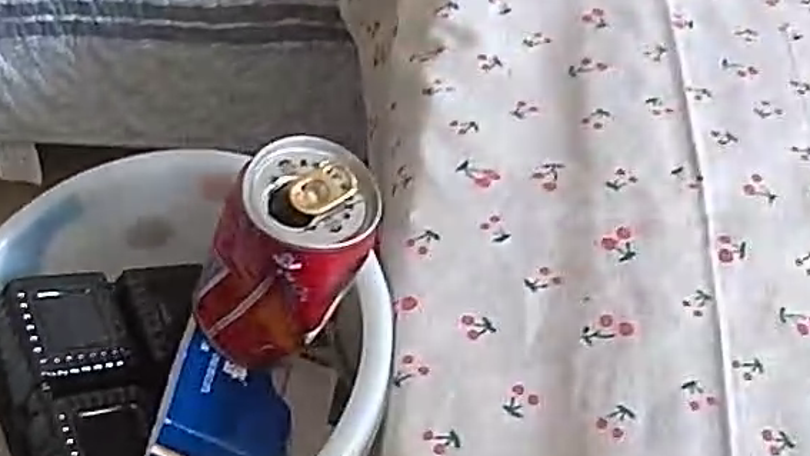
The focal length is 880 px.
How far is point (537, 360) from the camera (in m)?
0.311
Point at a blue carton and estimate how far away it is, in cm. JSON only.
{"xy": [225, 422], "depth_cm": 32.1}
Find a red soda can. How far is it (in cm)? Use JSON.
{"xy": [296, 235], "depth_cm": 29.0}
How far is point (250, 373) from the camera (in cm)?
34.2
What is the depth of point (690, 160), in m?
0.363
